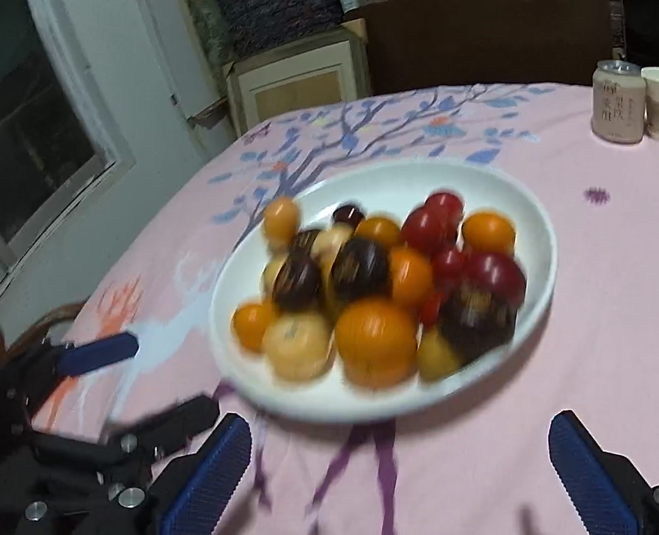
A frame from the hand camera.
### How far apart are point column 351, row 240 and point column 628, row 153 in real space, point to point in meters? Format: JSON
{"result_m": 0.340}

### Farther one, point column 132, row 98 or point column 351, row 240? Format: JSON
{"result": "point column 132, row 98"}

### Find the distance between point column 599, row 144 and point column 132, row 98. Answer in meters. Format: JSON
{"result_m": 1.499}

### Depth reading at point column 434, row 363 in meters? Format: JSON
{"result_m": 0.189}

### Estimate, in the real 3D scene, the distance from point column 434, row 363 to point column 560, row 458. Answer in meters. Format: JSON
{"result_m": 0.101}

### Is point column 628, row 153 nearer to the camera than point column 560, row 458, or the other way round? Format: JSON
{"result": "point column 560, row 458"}

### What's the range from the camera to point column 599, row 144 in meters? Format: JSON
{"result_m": 0.347}

